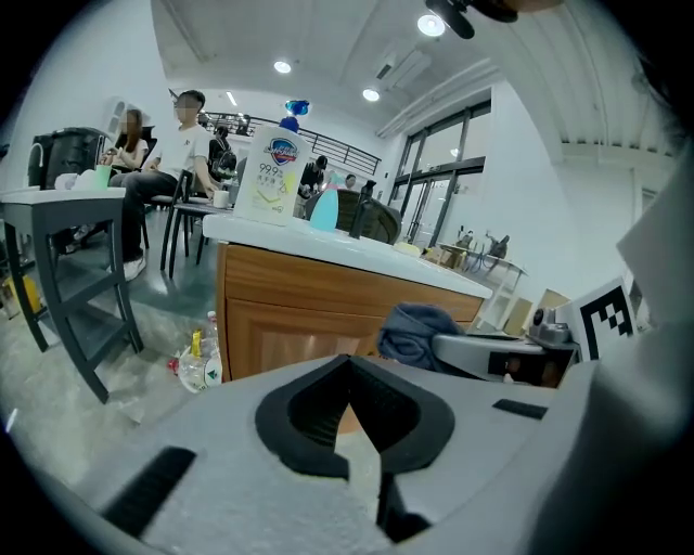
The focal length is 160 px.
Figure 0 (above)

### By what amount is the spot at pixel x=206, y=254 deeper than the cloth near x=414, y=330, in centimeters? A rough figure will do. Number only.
94

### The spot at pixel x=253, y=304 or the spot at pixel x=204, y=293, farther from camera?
spot at pixel x=204, y=293

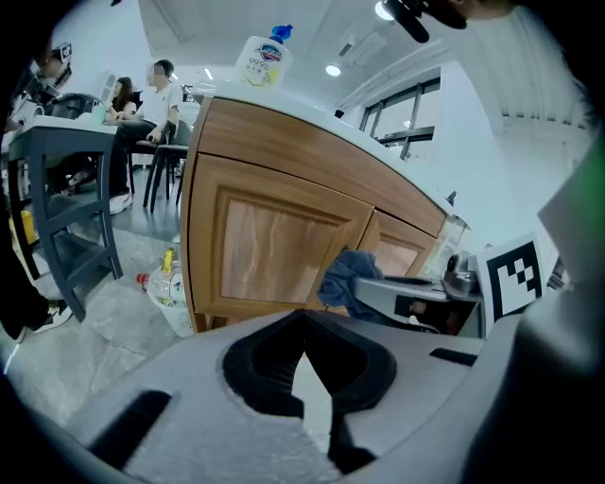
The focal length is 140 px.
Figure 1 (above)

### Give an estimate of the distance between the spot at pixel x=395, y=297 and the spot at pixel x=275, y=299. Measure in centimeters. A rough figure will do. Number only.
21

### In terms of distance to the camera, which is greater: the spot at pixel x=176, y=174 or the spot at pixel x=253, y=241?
spot at pixel x=176, y=174

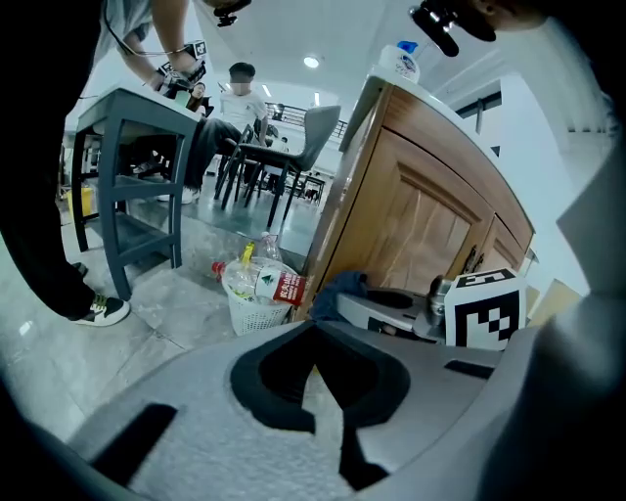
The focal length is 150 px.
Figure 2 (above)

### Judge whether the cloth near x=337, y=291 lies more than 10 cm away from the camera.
Yep.

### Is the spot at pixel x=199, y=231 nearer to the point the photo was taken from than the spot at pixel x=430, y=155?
Nope.

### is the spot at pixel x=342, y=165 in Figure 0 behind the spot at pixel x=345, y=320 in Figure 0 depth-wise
Yep.

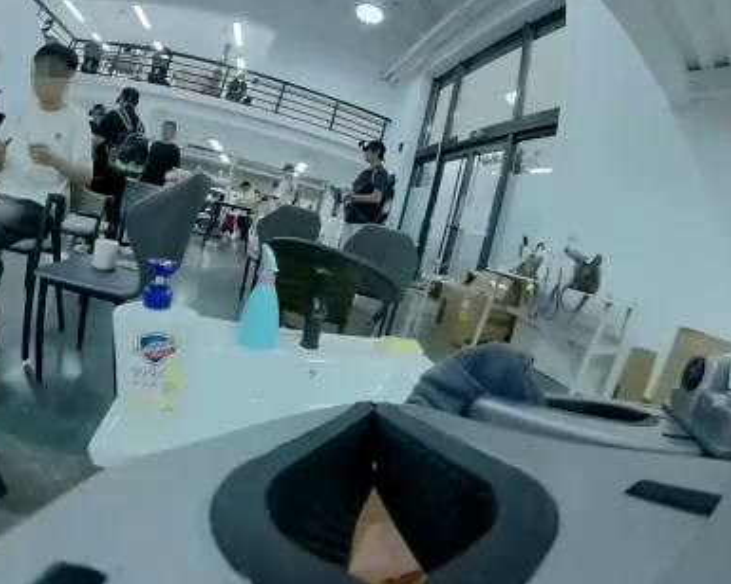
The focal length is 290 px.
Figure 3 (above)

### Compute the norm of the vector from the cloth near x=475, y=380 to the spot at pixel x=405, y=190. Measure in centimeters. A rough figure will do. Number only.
567

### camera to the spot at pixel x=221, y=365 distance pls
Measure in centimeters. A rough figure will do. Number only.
47

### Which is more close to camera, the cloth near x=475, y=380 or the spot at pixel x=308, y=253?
cloth near x=475, y=380

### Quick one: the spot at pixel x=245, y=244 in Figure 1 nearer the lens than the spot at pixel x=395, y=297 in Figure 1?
Nope.

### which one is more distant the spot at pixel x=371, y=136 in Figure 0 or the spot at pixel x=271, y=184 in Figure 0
spot at pixel x=371, y=136 in Figure 0

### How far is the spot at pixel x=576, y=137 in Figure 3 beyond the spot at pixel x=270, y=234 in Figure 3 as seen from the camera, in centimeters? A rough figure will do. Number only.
48

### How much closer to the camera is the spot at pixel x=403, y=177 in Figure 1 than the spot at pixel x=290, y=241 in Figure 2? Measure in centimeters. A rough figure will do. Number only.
51

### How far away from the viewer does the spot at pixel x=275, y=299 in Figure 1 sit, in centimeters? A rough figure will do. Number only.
26

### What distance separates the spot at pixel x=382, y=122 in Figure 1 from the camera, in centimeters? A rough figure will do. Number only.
346

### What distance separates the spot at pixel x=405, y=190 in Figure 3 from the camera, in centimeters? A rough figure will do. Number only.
539

